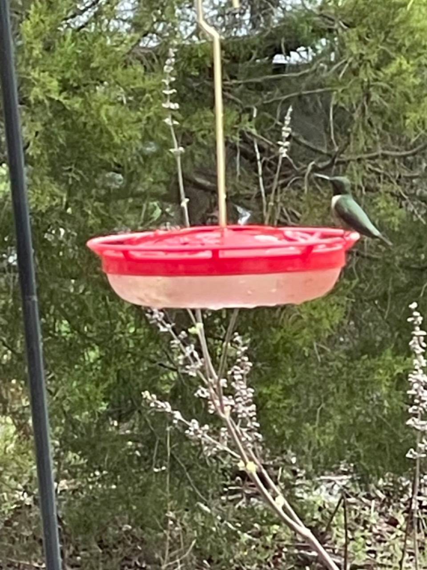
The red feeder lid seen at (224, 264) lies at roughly 37.8 inches from the camera.
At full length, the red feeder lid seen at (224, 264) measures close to 7.6 inches.
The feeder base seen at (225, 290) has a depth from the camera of 38.6 inches.
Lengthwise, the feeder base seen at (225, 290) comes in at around 6.8 inches.
